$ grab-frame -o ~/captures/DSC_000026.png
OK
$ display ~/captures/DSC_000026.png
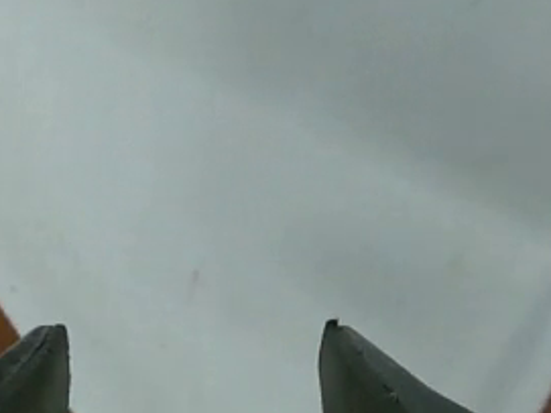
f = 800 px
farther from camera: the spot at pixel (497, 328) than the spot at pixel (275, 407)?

No.

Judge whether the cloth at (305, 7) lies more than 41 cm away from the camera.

No.

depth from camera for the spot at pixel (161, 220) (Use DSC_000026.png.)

The camera is 23 cm from the spot at pixel (161, 220).

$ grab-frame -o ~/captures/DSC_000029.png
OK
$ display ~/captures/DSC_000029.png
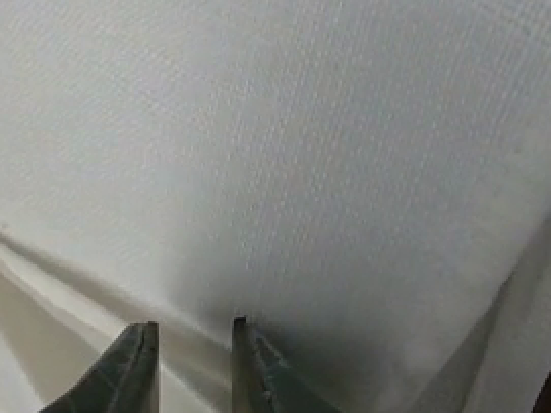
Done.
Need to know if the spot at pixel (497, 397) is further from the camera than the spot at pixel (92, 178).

No.

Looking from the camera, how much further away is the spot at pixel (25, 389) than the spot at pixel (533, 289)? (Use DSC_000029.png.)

The spot at pixel (25, 389) sits 8 cm further back.

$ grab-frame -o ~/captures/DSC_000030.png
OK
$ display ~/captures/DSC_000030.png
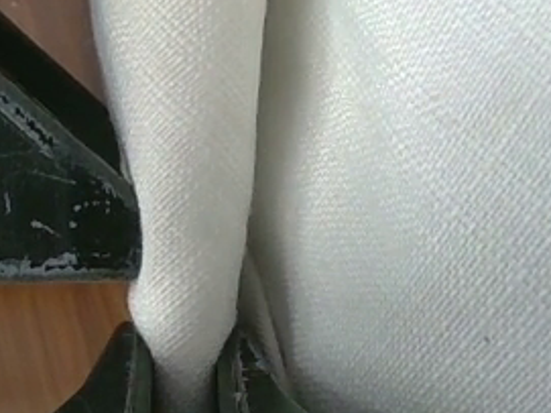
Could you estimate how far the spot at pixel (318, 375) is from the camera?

That's 13 cm.

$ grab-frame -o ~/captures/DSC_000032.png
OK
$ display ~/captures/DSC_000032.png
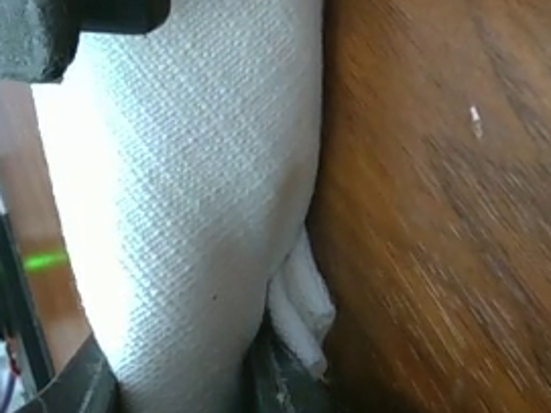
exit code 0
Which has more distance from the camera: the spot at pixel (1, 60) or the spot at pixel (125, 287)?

It would be the spot at pixel (125, 287).

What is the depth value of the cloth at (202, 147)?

Roughly 11 cm from the viewpoint.

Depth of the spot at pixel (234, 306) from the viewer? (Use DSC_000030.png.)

It's about 13 cm away.

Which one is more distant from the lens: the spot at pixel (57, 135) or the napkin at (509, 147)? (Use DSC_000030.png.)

The spot at pixel (57, 135) is further away.

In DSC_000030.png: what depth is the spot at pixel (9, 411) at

Its depth is about 34 cm.

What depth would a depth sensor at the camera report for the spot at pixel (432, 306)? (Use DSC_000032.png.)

Roughly 10 cm.

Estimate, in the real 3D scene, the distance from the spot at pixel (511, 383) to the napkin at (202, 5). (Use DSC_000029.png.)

approx 7 cm

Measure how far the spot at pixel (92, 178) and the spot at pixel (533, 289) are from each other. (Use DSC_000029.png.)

That's roughly 9 cm.

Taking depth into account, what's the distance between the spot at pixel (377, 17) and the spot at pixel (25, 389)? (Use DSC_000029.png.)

Looks like 14 cm.

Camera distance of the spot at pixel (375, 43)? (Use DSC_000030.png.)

About 11 cm from the camera.

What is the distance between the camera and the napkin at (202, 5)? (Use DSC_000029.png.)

I'd estimate 13 cm.

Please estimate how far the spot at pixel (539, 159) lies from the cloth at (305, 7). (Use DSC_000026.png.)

6 cm

